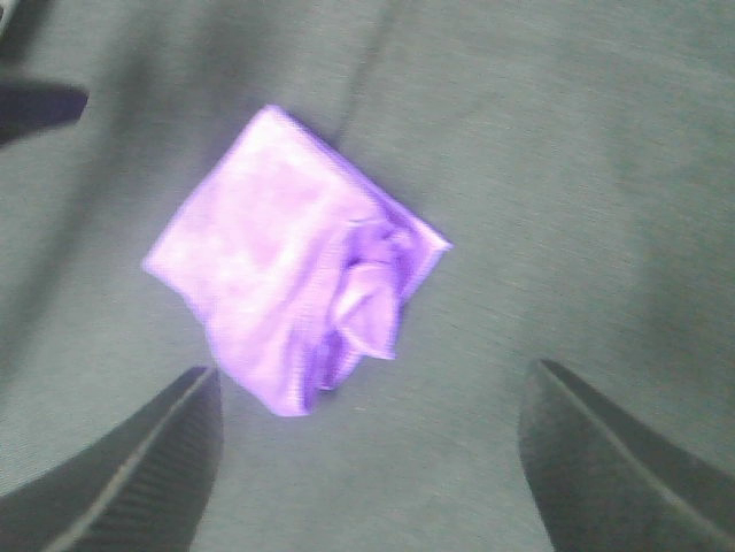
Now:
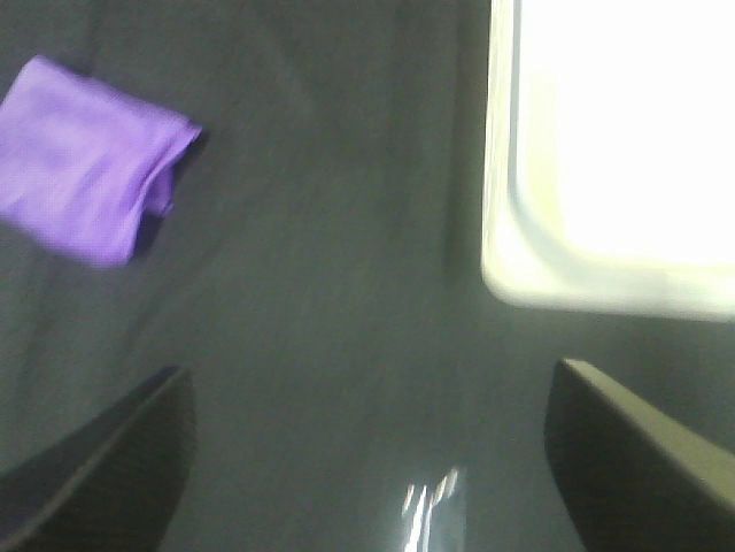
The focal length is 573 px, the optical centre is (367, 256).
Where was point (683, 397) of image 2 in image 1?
out of view
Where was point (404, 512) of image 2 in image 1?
out of view
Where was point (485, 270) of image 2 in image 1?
out of view
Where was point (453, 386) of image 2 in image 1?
out of view
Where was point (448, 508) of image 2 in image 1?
out of view
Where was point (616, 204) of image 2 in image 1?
out of view
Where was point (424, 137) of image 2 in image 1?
out of view
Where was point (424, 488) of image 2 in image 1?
out of view
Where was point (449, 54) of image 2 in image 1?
out of view
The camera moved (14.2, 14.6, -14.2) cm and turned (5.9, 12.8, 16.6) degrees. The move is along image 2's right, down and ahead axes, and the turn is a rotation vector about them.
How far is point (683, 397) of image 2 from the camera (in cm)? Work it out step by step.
Match in image 1: out of view, so can't triangulate
Depth by eye ≈ 44.0 cm
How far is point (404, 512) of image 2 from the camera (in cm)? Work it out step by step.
Match in image 1: out of view, so can't triangulate
Depth by eye ≈ 43.2 cm
